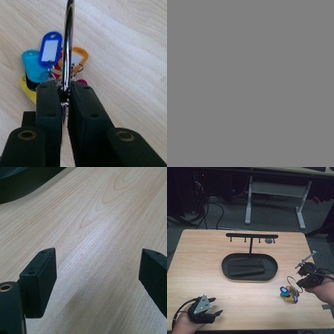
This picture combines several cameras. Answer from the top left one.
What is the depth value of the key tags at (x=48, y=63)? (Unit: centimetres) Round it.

Approx. 23 cm.

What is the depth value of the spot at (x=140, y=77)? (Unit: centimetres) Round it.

Approx. 28 cm.

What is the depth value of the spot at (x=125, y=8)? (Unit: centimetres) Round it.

Approx. 27 cm.

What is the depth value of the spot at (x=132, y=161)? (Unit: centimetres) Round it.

Approx. 6 cm.

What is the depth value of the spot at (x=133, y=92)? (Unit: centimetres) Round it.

Approx. 27 cm.

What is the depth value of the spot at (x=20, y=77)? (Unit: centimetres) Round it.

Approx. 24 cm.

